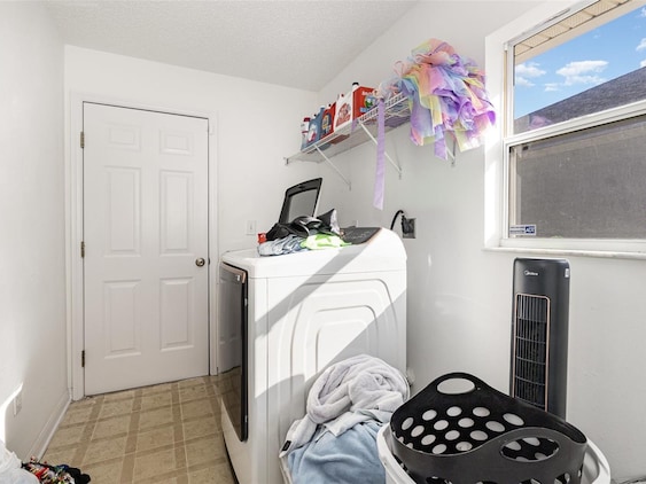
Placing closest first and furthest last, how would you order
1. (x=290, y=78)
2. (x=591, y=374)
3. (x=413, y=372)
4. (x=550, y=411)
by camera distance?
(x=550, y=411), (x=591, y=374), (x=413, y=372), (x=290, y=78)

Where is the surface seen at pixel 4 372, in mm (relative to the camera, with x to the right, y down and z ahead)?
(-1307, 534, 1376)

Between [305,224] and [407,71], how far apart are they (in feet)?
2.58

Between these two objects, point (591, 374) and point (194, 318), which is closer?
point (591, 374)

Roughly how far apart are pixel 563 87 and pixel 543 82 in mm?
98

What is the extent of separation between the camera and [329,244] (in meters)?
1.40

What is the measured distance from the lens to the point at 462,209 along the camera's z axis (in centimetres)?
156

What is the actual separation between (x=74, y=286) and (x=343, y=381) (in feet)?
6.89

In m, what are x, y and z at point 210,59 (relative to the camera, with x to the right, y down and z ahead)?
(-0.83, -1.35, 2.47)

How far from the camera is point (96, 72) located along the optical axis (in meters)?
2.36

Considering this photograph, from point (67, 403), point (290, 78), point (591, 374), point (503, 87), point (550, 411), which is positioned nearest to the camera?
point (550, 411)

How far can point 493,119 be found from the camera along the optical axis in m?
1.37

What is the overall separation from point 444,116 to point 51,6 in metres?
2.28

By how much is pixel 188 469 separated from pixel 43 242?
1441mm

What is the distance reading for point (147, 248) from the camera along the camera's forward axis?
2.51 metres

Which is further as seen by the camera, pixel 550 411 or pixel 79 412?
pixel 79 412

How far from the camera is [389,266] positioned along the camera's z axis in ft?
4.77

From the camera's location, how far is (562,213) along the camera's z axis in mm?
1263

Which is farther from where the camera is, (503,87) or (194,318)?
(194,318)

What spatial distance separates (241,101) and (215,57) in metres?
0.39

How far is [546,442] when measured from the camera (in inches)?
32.8

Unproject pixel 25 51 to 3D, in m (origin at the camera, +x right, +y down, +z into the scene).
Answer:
(-1.47, -0.94, 1.66)

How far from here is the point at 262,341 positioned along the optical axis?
3.95 feet
